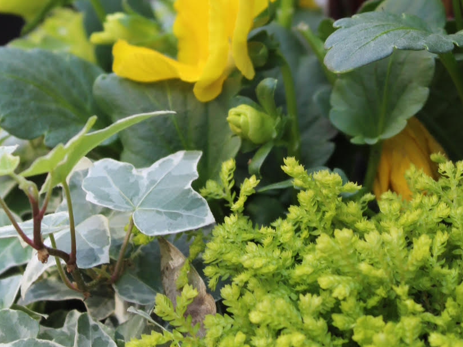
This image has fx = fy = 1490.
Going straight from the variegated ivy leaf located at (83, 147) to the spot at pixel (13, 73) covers 6.3 centimeters.
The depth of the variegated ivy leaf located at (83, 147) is 42.5 centimeters.
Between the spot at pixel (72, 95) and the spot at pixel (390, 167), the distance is 10.5 centimeters.
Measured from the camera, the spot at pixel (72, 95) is 48.9 centimeters away.
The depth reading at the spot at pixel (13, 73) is 47.9 centimeters.
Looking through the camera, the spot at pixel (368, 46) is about 42.2 centimeters away.
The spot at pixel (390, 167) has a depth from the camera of 47.4 centimeters.
